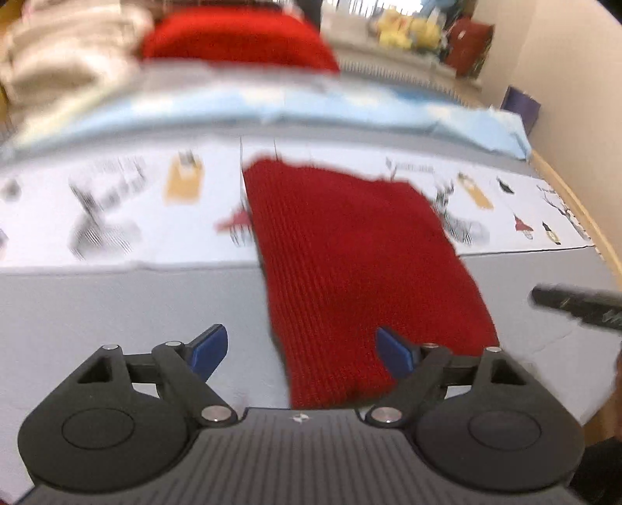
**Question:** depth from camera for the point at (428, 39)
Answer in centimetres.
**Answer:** Along the camera's viewing axis, the point at (428, 39) is 110.1 cm out.

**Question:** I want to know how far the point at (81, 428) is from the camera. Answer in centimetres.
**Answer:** The scene depth at the point at (81, 428) is 4.3 cm.

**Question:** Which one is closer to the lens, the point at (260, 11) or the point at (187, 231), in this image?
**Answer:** Comparing the point at (260, 11) with the point at (187, 231), the nearer to the camera is the point at (187, 231).

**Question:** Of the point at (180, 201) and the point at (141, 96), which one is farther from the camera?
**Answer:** Comparing the point at (141, 96) with the point at (180, 201), the object at greater depth is the point at (141, 96).

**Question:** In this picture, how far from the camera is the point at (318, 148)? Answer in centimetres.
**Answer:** The range from the camera to the point at (318, 148) is 59.4 cm.

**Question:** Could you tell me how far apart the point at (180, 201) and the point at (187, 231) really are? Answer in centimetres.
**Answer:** The segment joining the point at (180, 201) and the point at (187, 231) has a length of 7.0 cm.

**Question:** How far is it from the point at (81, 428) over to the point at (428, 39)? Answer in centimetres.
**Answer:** The 3D distance between the point at (81, 428) and the point at (428, 39) comes to 175.6 cm.

